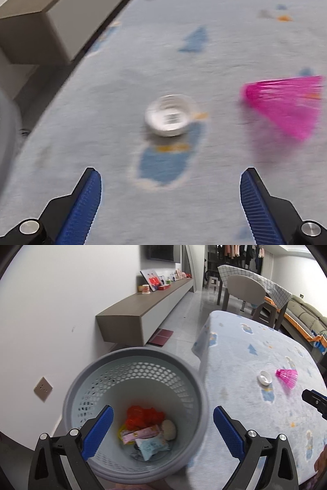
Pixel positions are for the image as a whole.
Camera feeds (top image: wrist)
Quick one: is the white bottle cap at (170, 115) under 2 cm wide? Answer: No
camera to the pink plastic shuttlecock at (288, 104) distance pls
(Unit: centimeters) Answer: Approx. 19.9 cm
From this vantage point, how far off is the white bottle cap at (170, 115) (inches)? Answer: Approx. 9.8 in
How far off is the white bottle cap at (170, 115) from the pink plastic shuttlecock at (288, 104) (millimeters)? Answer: Approx. 106 mm
